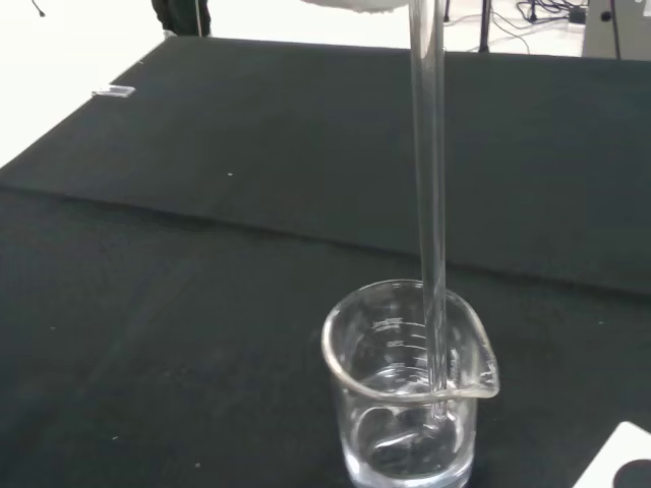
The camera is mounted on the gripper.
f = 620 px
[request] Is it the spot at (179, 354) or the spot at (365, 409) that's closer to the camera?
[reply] spot at (365, 409)
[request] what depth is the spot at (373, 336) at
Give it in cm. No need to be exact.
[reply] 30
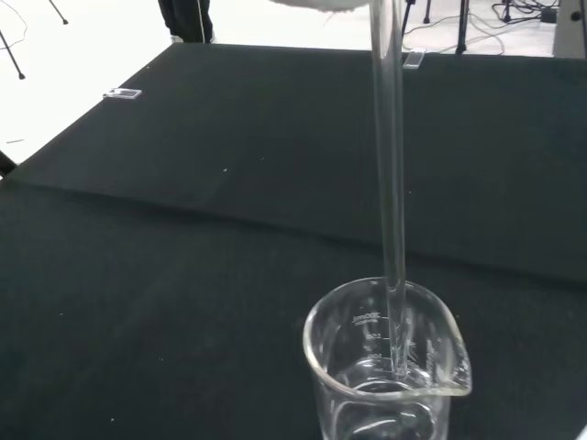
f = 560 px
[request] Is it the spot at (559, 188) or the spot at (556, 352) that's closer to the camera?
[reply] spot at (556, 352)
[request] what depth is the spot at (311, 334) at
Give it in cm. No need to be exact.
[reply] 25
